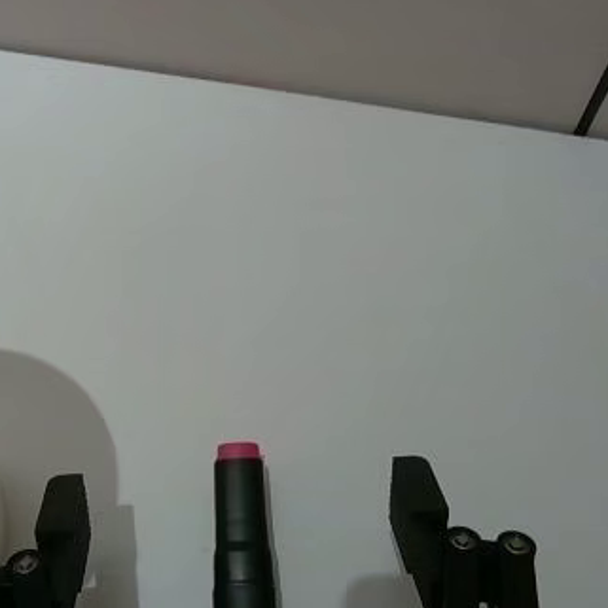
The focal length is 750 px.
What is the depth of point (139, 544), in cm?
21.1
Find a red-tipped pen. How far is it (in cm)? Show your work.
Location: (237, 497)
Edge pixels: (215, 544), (272, 541)
Apparent span = sqrt((272 - 215)^2 + (544 - 541)^2) = 57 px
Real span: about 1.5 cm
Distance = focal length * real span / apparent span = 750 * 1.5 / 57 = 19.7 cm
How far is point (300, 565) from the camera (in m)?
0.206
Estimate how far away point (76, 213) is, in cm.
27.5
